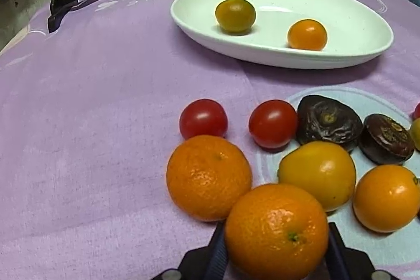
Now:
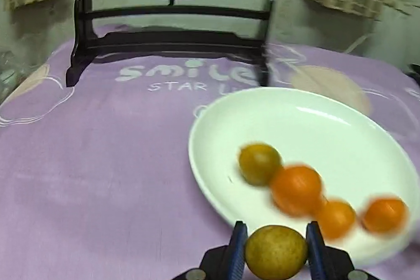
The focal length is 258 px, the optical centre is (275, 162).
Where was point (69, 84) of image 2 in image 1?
[51, 30]
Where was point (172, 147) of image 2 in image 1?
[156, 30]
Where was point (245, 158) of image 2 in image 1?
[222, 10]
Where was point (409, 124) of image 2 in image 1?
[376, 3]
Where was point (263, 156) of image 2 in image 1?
[239, 6]
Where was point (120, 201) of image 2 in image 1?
[112, 70]
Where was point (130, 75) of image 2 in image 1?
[108, 4]
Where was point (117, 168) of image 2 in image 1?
[107, 54]
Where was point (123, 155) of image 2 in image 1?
[112, 45]
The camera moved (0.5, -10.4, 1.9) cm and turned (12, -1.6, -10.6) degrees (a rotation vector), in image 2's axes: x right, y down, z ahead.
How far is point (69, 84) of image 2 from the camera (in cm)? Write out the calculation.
In image 1: (51, 30)
Lens distortion: too large to triangulate
Depth by eye ≈ 30.4 cm
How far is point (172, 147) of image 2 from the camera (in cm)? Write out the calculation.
In image 1: (156, 30)
Lens distortion: too large to triangulate
Depth by eye ≈ 26.1 cm
